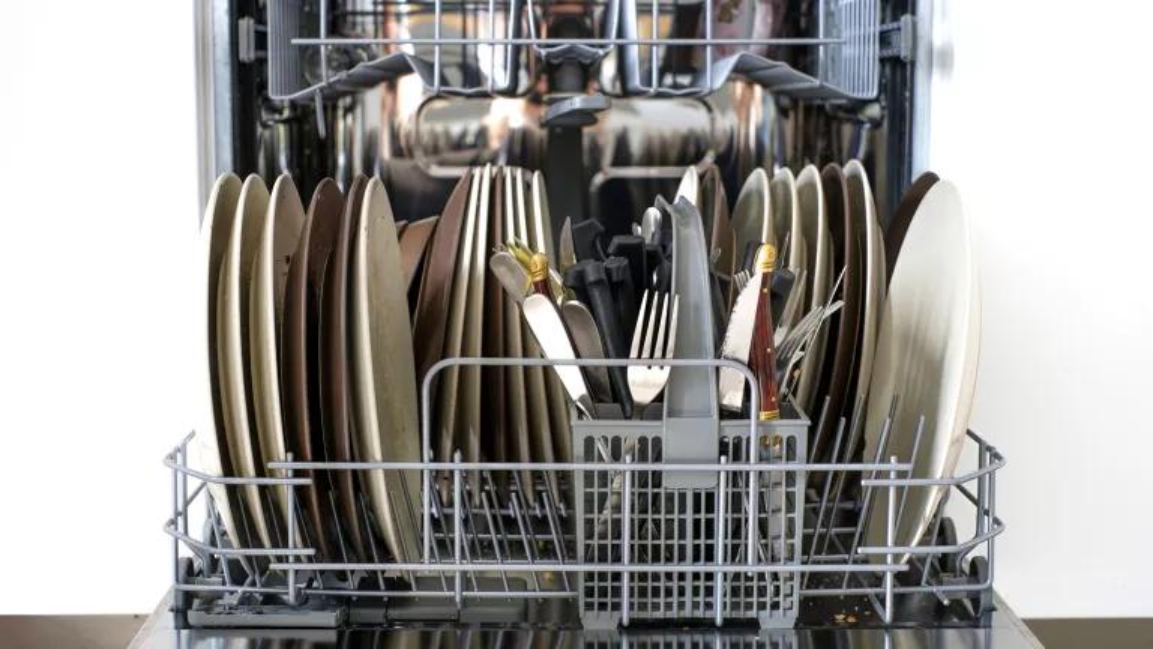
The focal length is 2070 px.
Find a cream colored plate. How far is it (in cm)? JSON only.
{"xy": [383, 376], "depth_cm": 142.5}
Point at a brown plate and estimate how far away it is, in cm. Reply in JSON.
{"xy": [341, 368], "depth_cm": 134.2}
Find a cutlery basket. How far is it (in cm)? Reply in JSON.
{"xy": [689, 526], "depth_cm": 131.6}
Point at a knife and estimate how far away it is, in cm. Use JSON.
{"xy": [764, 337], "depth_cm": 131.7}
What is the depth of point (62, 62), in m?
1.601
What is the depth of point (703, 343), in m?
1.319
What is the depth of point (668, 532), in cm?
136.6
